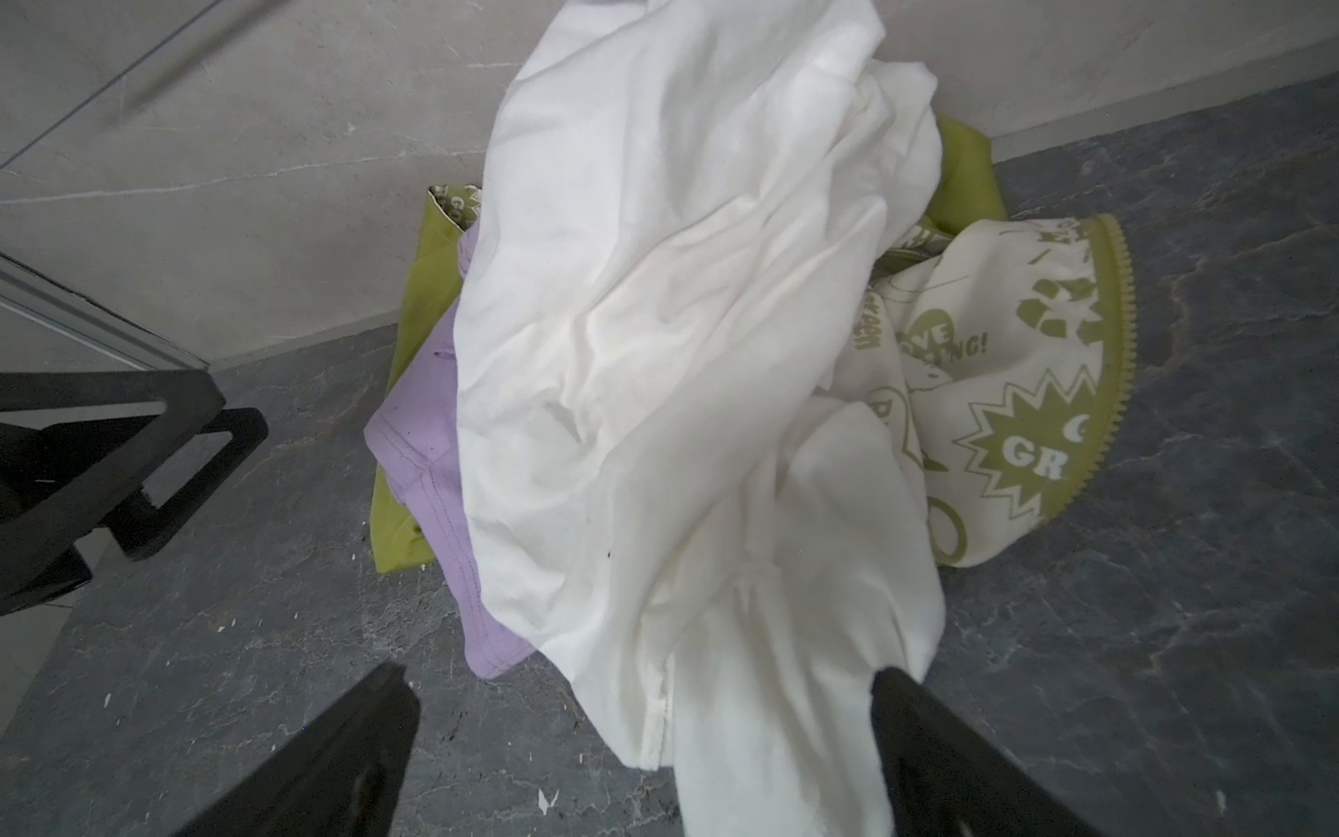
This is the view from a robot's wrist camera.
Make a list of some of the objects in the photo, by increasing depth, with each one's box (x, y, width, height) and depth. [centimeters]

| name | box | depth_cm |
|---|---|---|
| white cloth | [455, 0, 489, 837] | 18.6 |
| purple cloth | [364, 303, 170, 376] | 28.2 |

